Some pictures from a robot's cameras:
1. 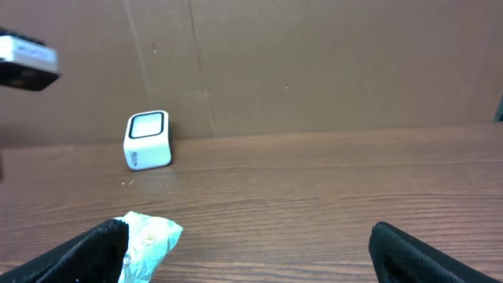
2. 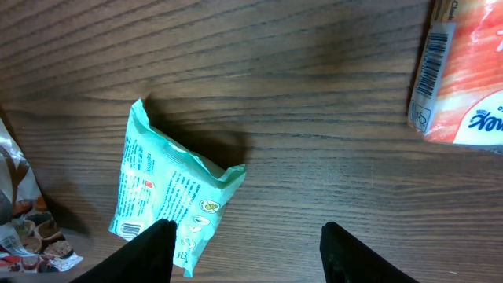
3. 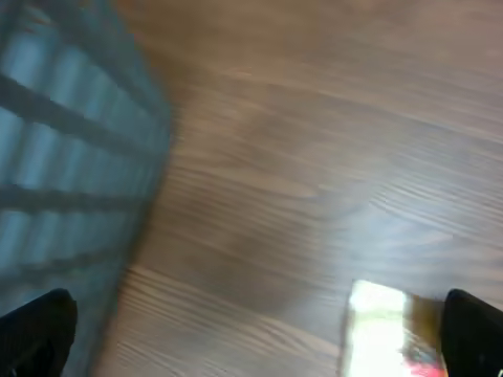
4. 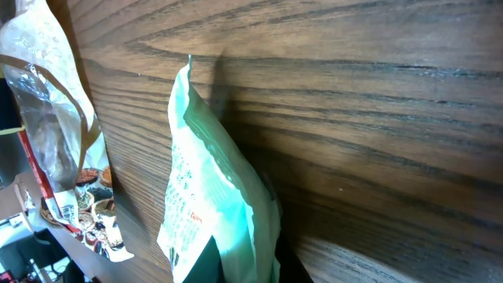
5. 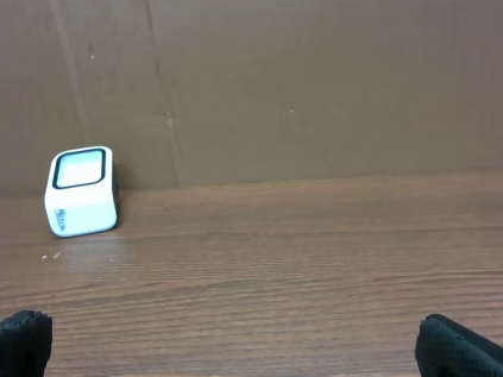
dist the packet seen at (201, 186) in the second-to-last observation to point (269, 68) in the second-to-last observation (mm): 40
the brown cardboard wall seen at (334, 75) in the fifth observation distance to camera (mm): 564
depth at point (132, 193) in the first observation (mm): 459
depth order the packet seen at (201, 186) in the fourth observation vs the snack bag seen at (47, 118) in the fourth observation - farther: snack bag
